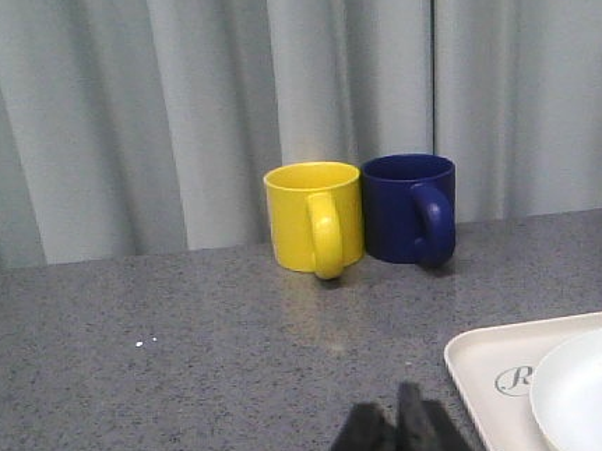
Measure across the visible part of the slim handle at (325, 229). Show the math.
Real span ≈ 7.3 cm
Opposite edges: (321, 193), (331, 278)
Span in pixels = sqrt((331 - 321)^2 + (278 - 193)^2) = 86 px
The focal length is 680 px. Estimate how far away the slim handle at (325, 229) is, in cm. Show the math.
Depth = focal length * real span / span in pixels = 680 * 7.3 / 86 = 57.7 cm
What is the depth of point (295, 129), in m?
0.660
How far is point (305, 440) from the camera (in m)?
0.411
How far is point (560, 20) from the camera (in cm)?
65.6
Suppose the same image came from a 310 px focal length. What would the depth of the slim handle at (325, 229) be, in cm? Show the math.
Depth = focal length * real span / span in pixels = 310 * 7.3 / 86 = 26.3 cm
